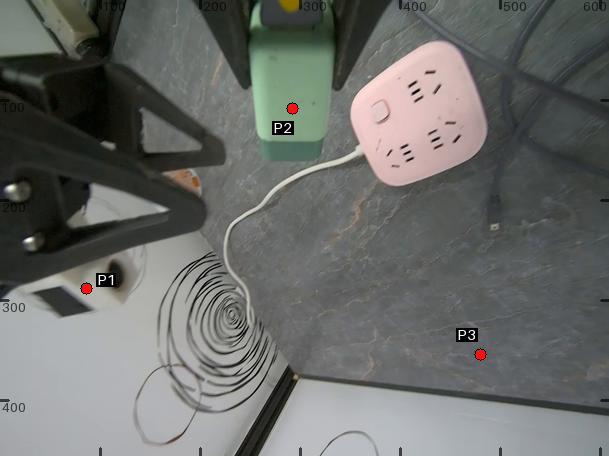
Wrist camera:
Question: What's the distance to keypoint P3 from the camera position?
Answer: about 34.3 centimeters

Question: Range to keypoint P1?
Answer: about 15.4 centimeters

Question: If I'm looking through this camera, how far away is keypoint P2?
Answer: about 8.7 centimeters

